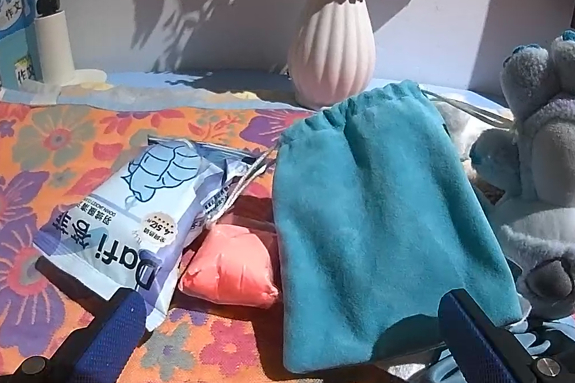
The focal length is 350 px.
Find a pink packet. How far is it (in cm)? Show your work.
Location: (231, 265)
Edges: (198, 246), (279, 280)
Apparent size = √((279 - 198)² + (280 - 246)²) = 88 px
True size ≈ 4.1 cm
Depth = focal length · true size / apparent size = 350 · 4.1 / 88 = 16.3 cm
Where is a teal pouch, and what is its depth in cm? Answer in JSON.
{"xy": [374, 225], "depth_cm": 13.8}
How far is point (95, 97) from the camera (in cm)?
34.8
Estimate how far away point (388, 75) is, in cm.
48.2
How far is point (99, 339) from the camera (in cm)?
7.7
